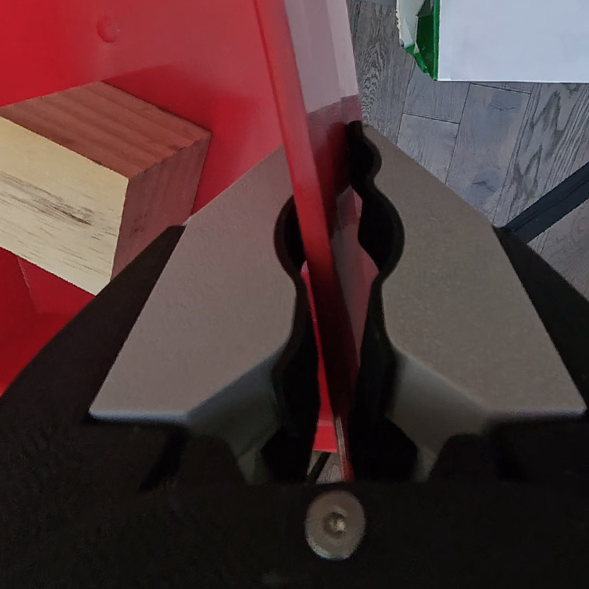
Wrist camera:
Which sits closer to the camera, the point at column 503, row 335 or the point at column 103, row 27, in this frame? the point at column 503, row 335
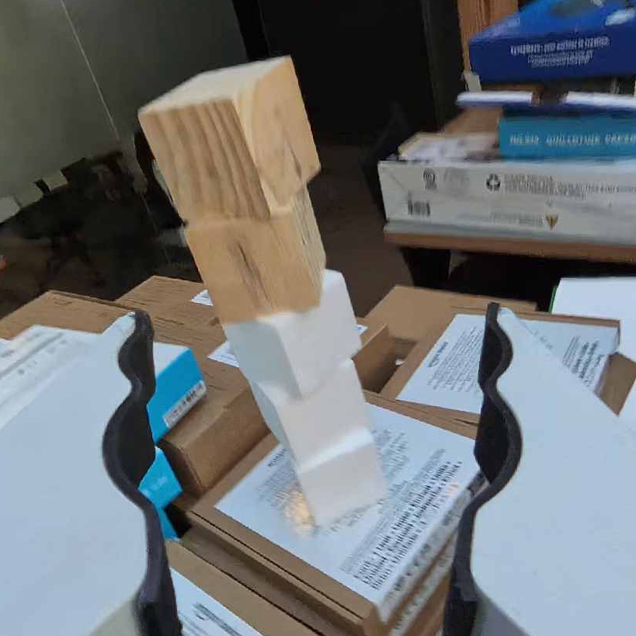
Which sits closer to the camera, the point at column 398, row 623 or the point at column 505, row 508, in this frame? the point at column 505, row 508
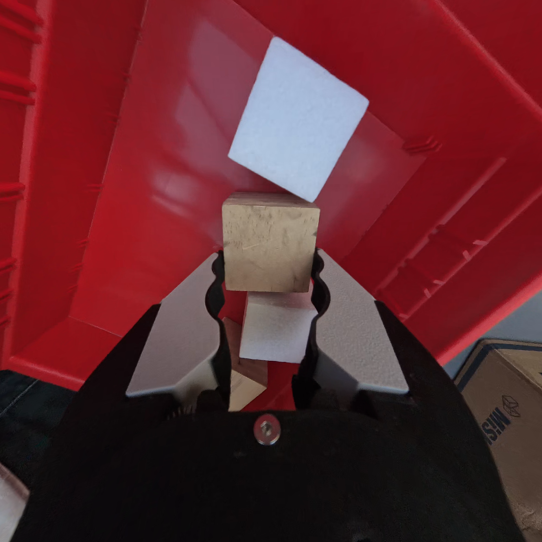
Which sits closer to the camera, the point at column 246, row 121 or the point at column 362, row 393, in this frame? the point at column 362, row 393
